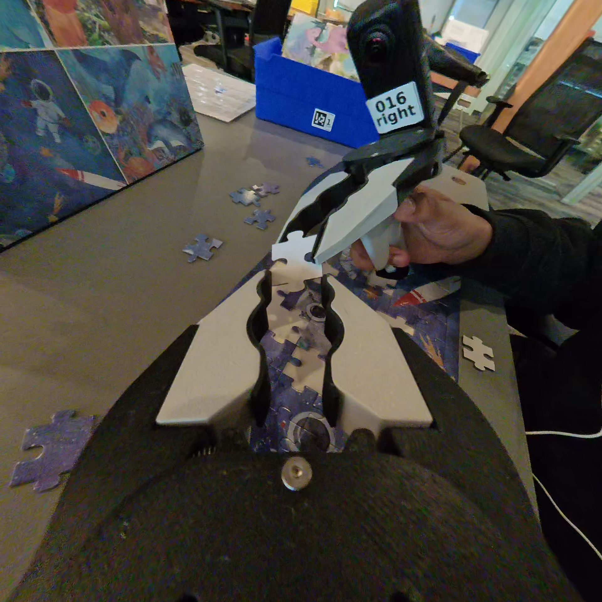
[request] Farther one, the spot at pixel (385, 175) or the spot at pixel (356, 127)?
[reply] Between the spot at pixel (385, 175) and the spot at pixel (356, 127), the greater distance from the camera belongs to the spot at pixel (356, 127).
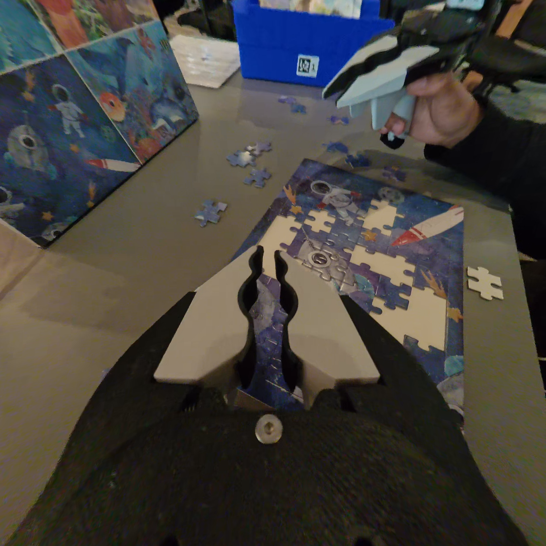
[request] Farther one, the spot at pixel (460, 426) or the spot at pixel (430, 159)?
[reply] Between the spot at pixel (460, 426) and the spot at pixel (430, 159), the greater distance from the camera belongs to the spot at pixel (430, 159).
